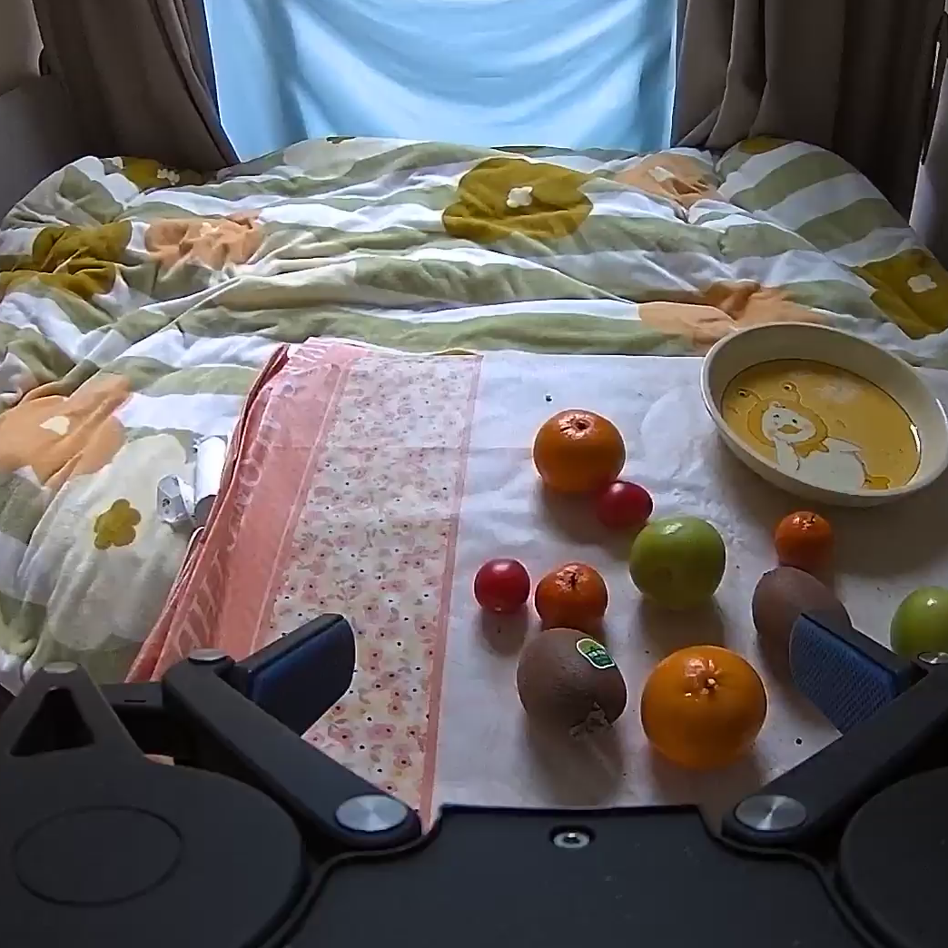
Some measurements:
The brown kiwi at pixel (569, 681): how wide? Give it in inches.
2.2 in

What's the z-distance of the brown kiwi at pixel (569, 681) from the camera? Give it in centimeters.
30.2 cm

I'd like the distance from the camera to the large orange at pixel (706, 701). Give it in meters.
0.287 m

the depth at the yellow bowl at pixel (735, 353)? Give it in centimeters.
51.4 cm

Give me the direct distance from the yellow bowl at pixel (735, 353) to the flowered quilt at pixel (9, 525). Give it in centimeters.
80.6 cm

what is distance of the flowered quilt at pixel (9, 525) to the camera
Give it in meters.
0.588 m

